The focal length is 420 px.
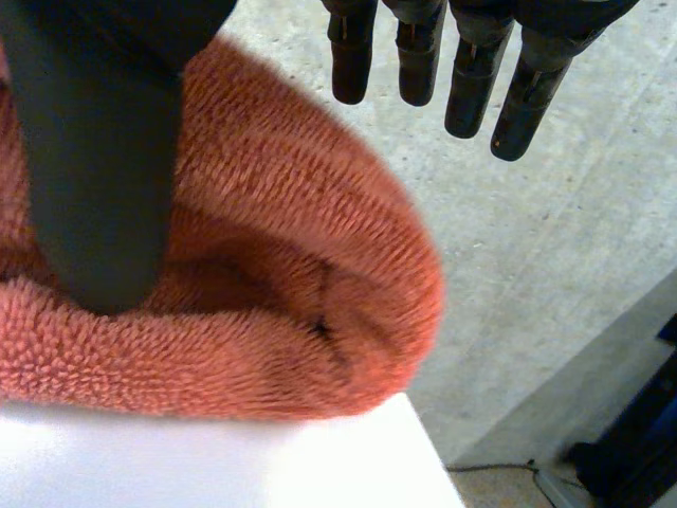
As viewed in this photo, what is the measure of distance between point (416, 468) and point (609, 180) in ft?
2.54

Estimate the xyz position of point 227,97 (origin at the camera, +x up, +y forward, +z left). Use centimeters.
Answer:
(2.9, 8.0, 2.1)

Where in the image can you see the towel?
[286,265]

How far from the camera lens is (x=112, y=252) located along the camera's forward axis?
7.7cm

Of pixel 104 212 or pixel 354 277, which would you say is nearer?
pixel 104 212

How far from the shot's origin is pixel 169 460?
0.307 ft

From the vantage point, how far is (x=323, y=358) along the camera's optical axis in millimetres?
106

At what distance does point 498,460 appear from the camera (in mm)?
1149

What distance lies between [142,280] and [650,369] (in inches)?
54.78

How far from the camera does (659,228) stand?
0.82 metres

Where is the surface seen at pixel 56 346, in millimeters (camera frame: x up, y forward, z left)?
(-20, 85, 57)

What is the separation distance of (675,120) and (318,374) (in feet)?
2.81

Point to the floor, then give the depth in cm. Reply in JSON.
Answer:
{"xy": [529, 265], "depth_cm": 77.7}

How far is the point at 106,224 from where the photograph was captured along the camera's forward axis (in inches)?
2.86

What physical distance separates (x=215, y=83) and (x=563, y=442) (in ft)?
4.70

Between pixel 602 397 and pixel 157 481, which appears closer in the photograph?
pixel 157 481

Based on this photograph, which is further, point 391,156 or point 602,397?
point 602,397

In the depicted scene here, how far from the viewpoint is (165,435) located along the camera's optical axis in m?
0.10

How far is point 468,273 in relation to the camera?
0.75 metres
